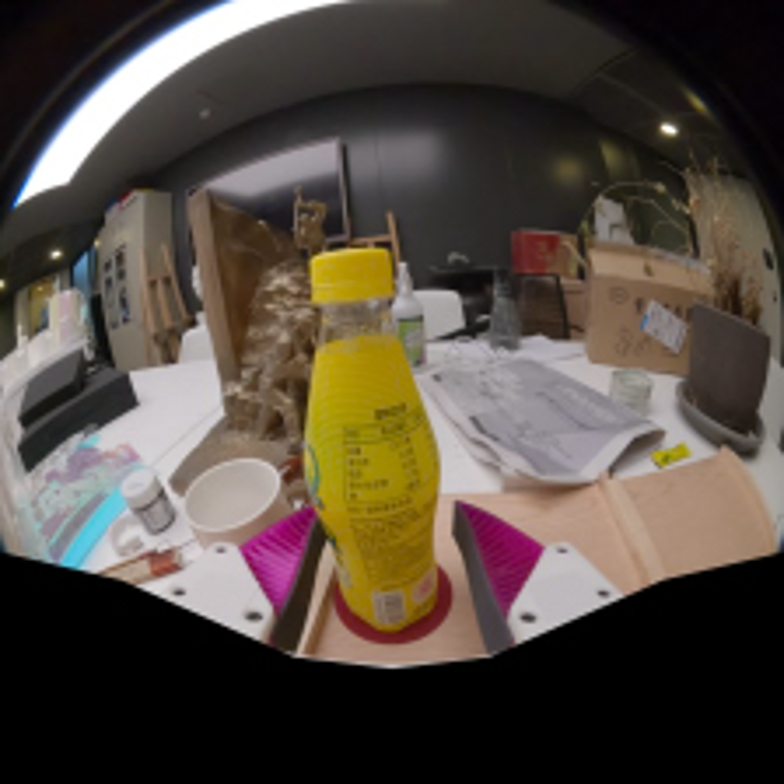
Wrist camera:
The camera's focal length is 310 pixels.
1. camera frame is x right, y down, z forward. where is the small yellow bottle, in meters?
(-0.007, 0.023, 0.113)
